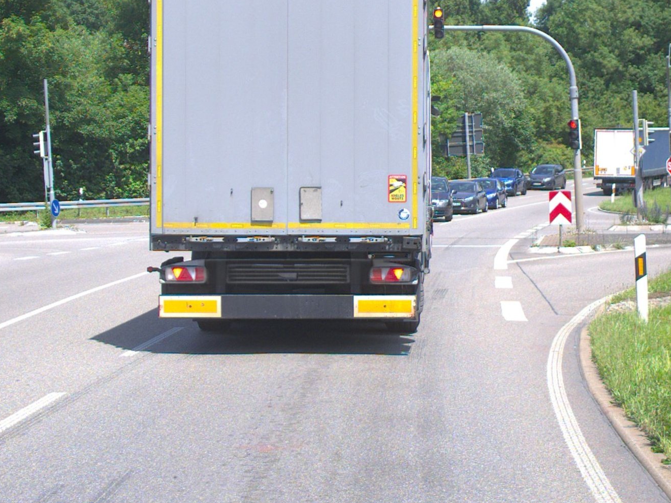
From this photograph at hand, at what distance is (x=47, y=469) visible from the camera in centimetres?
984

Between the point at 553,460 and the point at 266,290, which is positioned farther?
the point at 266,290

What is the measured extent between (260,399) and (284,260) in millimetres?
6356

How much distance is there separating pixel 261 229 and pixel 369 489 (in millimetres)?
6831

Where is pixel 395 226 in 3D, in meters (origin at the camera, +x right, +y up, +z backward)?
(0.54, 0.22, -15.71)

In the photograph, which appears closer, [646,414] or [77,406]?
[646,414]

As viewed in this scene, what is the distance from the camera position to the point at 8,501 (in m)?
8.75

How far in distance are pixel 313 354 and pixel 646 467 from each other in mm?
6998

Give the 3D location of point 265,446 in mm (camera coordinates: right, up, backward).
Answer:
(-425, -1178, -10573)

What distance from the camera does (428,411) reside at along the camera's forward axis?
12311mm

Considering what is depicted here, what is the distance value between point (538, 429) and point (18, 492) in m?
3.72

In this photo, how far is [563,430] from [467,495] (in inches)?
100

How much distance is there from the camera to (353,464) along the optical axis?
32.2 ft

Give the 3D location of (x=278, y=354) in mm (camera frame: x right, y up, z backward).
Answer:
(-540, -967, -16462)

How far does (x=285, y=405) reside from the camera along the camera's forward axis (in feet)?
41.5

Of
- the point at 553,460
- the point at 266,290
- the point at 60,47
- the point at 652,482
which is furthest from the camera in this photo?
the point at 60,47

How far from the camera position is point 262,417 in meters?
12.0

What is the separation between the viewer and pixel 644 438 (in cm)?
1068

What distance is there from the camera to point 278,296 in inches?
662

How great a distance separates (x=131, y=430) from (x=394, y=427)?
1728 mm

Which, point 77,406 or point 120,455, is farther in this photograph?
point 77,406

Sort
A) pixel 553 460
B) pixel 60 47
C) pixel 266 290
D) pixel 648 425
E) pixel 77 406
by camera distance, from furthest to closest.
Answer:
pixel 60 47, pixel 266 290, pixel 77 406, pixel 648 425, pixel 553 460

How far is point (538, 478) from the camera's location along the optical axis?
9.37 metres
